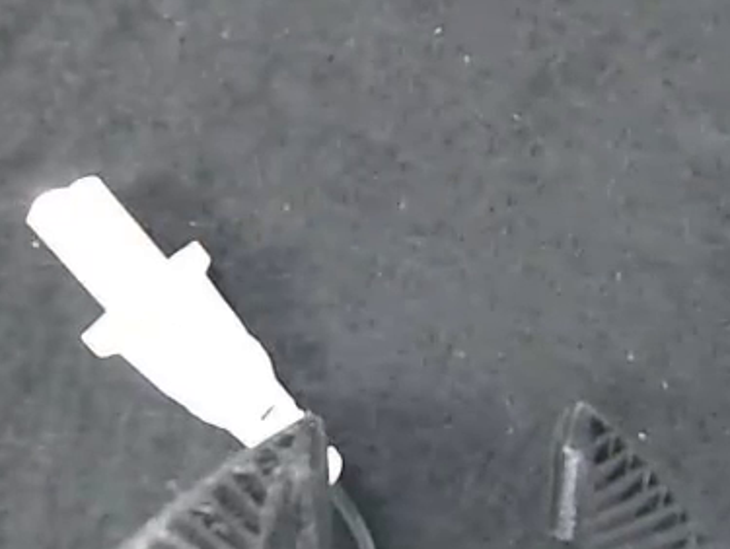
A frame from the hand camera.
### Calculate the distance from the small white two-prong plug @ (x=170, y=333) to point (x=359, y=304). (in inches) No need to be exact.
1 inch

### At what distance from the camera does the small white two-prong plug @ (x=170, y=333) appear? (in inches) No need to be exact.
5 inches

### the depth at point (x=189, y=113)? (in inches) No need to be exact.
5 inches

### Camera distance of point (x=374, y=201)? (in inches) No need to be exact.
5 inches

